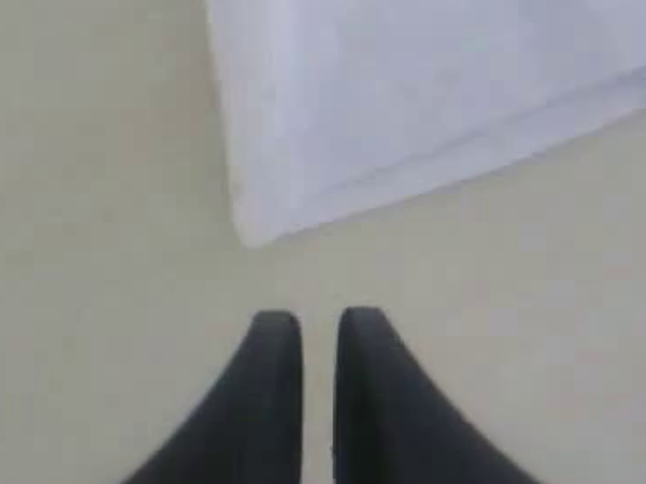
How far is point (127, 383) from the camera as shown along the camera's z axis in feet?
0.68

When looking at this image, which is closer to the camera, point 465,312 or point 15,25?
point 15,25

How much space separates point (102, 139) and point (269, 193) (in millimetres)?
40

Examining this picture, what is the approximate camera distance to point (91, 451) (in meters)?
0.21

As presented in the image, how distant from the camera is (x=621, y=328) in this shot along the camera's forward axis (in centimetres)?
23.1

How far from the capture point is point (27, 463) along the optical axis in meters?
0.20

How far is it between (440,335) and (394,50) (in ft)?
0.23

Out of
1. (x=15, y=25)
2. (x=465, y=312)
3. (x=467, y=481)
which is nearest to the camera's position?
(x=467, y=481)

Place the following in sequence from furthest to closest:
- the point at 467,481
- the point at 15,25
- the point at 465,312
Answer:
the point at 465,312
the point at 15,25
the point at 467,481

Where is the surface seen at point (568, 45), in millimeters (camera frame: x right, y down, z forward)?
(60, -48, 213)

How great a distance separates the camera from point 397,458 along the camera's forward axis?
0.291 feet

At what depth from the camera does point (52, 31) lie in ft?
0.62

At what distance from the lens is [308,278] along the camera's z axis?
21.1 centimetres

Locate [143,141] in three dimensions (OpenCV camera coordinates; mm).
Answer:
(-41, -23, 197)

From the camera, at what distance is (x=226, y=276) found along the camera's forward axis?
20.7cm

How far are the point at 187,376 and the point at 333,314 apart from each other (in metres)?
0.04

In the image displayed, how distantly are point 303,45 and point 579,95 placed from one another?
0.232 feet

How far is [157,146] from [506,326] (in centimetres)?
9.8

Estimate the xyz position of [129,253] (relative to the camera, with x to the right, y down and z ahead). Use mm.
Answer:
(-45, 3, 201)

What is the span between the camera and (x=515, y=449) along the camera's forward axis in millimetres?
230

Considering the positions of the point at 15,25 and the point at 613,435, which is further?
the point at 613,435
